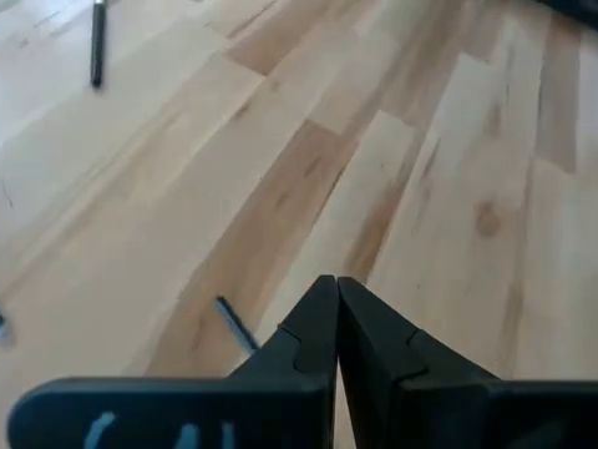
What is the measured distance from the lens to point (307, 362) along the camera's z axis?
0.06 m

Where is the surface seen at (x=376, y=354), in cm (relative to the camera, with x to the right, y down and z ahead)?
(1.3, 2.2, 6.8)

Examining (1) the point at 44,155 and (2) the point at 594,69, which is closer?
(1) the point at 44,155

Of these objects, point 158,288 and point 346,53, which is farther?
point 346,53

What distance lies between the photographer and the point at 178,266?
0.719 feet

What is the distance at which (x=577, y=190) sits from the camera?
0.33m

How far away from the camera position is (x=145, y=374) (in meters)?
0.19

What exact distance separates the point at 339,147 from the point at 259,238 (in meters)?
0.10

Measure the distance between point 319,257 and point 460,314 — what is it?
0.09 metres

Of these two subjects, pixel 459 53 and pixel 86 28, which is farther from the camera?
pixel 459 53

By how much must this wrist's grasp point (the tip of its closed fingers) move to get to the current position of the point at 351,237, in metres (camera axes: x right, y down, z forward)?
(0.022, -0.012, 0.145)

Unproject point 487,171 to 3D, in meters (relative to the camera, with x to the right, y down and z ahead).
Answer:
(0.150, -0.042, 0.318)

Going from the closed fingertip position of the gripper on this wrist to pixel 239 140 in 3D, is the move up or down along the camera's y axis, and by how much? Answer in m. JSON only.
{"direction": "up", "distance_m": 0.077}

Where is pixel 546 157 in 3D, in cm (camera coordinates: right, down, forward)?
(21.5, -5.8, 34.6)

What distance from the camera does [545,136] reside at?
14.28 inches

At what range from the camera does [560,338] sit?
251 millimetres

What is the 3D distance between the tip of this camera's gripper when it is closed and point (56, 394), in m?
0.08

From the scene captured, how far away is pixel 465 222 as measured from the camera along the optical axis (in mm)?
284

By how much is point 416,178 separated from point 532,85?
0.21 m

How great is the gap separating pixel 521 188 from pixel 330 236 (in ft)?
0.57

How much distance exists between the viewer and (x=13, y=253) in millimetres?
202

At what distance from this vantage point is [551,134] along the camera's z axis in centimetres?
36.6

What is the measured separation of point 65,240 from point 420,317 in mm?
201

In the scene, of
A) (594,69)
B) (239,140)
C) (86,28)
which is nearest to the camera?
(239,140)

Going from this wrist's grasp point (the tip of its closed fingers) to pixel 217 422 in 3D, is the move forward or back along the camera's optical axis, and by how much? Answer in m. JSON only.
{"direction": "back", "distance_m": 0.074}

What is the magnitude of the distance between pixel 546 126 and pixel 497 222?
0.482ft

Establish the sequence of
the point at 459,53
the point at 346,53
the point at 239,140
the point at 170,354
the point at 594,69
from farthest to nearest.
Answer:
1. the point at 594,69
2. the point at 459,53
3. the point at 346,53
4. the point at 239,140
5. the point at 170,354
